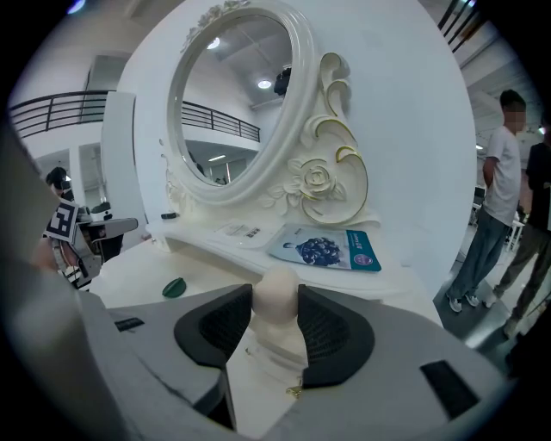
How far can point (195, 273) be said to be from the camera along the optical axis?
27.6cm

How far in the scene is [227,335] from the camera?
2.64 inches

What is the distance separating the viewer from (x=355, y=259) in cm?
14.4

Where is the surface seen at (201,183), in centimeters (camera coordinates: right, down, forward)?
(-21.8, -10.7, 34.4)

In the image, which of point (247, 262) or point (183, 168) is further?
point (183, 168)

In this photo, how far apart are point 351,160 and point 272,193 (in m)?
0.154

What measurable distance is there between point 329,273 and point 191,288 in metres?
0.271

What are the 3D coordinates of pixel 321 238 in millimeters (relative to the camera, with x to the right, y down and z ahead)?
(75, 29, 204)

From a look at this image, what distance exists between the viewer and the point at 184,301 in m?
0.064

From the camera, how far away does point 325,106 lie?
6.30 inches

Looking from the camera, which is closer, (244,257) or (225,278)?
(244,257)

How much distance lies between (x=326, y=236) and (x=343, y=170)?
0.111 metres

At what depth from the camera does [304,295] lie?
0.088 meters

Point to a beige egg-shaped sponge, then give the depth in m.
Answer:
(276,304), 0.094 m

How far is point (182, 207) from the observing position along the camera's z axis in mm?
421

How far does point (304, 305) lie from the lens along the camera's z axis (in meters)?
0.087

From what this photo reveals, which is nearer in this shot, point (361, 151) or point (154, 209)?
point (361, 151)

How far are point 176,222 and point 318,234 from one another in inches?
18.93
